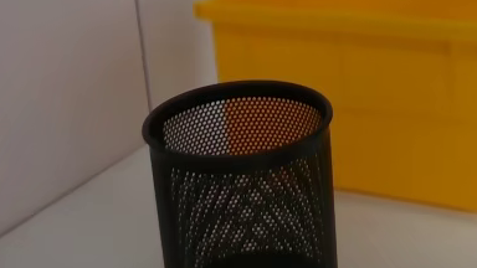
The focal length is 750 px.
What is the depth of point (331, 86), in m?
0.437
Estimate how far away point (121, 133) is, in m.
0.515
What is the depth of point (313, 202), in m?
0.325
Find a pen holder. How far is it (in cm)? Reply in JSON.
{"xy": [258, 140], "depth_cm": 37.7}
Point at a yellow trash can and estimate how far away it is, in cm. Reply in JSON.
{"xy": [449, 66], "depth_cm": 40.3}
